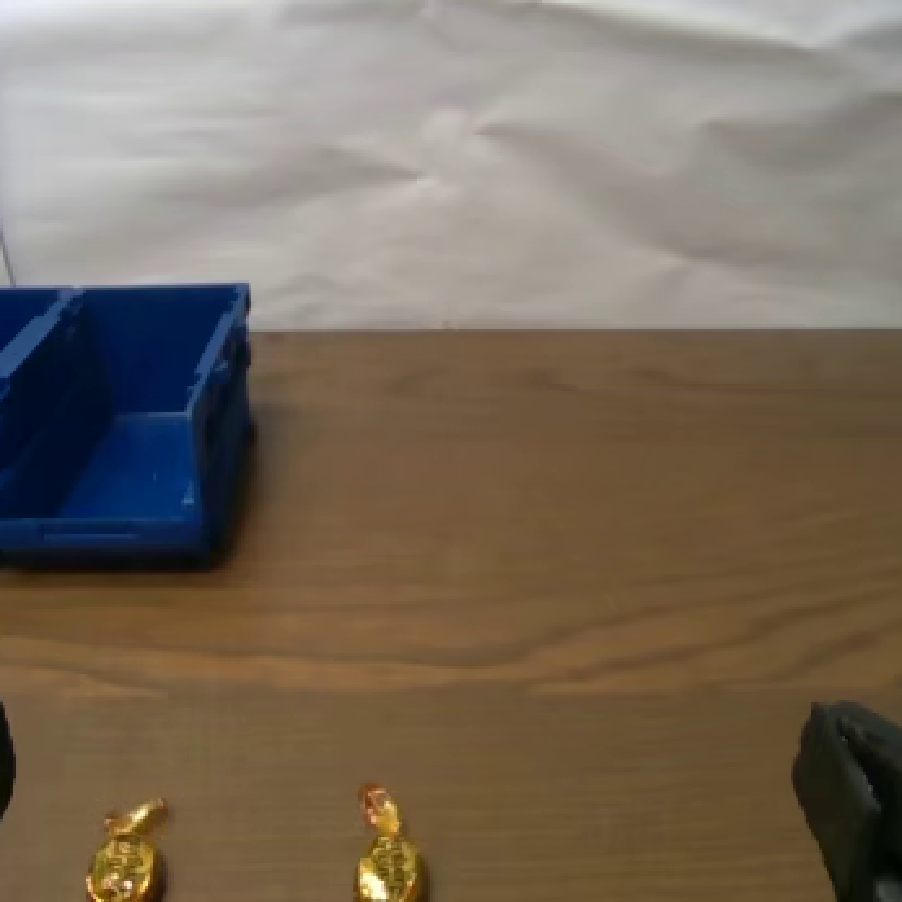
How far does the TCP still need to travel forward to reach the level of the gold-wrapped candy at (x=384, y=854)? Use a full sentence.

Depth-wise, along the approach, the gold-wrapped candy at (x=384, y=854) lies in front of the fingers by 3.5 inches.

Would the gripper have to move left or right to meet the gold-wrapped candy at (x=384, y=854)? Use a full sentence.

To center on the gold-wrapped candy at (x=384, y=854), the arm must translate left.

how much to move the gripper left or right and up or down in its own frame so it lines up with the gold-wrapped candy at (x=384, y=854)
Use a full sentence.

To line the gripper up with the gold-wrapped candy at (x=384, y=854) in its own frame, it should move 0.4 inches to the left and 6.0 inches down.

